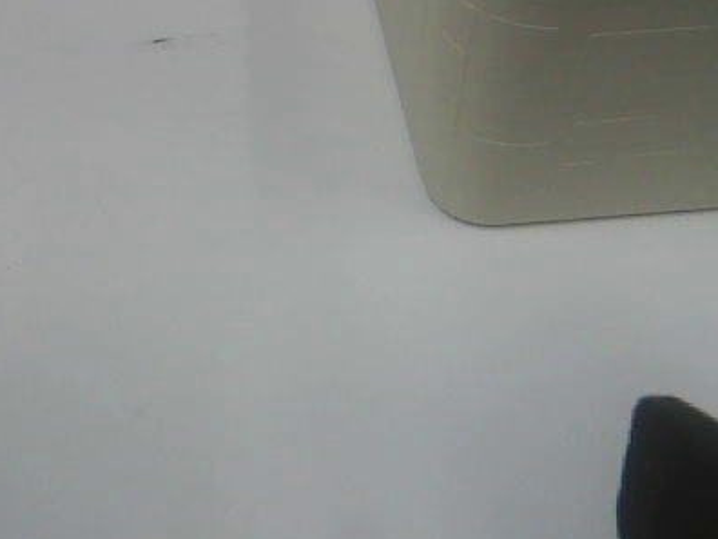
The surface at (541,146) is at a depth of 16 inches.
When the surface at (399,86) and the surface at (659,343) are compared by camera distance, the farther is the surface at (399,86).
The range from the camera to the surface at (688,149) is 16 inches.
